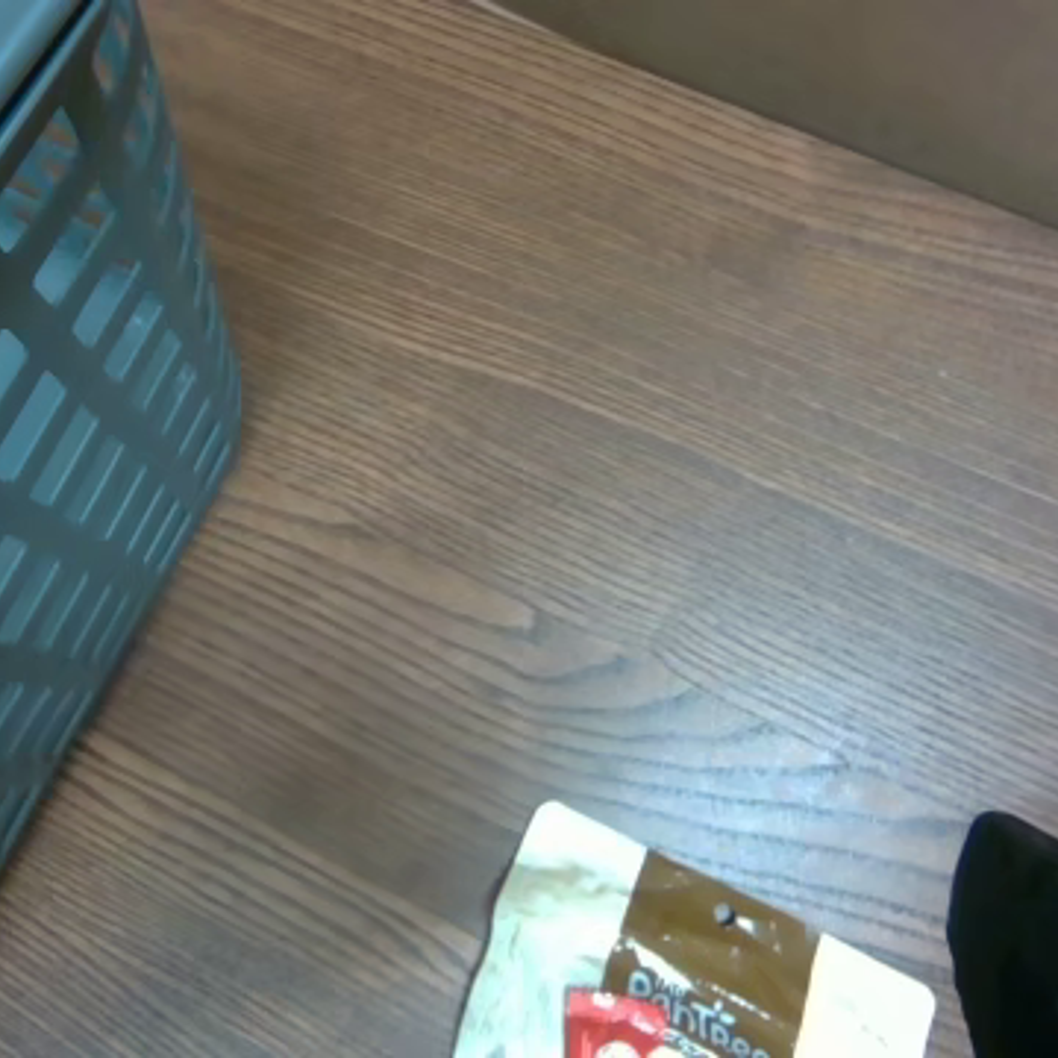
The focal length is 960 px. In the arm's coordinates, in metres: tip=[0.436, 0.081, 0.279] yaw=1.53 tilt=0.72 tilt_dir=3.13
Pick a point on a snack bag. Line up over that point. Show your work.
Snack bag: at (621, 927)
Where the gripper would land: (445, 813)
Gap right in the image ≈ 0.065 m
Gap up in the image ≈ -0.039 m
Image right, in the arm's axes = (cos(yaw), sin(yaw)) = (cos(1.53), sin(1.53)) = (0.041, 0.999)
Image up, in the arm's axes = (-sin(yaw), cos(yaw)) = (-0.999, 0.041)
Move = gap right × image right + gap up × image up = 0.065 × (0.041, 0.999) + (-0.039) × (-0.999, 0.041) = (0.042, 0.063) m
Target = tip + move = (0.436, 0.081) + (0.042, 0.063) = (0.478, 0.144) m
Length of the move = √(0.042² + 0.063²) = 0.076 m
Lined up before moving (within 0.02 m)? 0.076 ≥ 0.02, so no
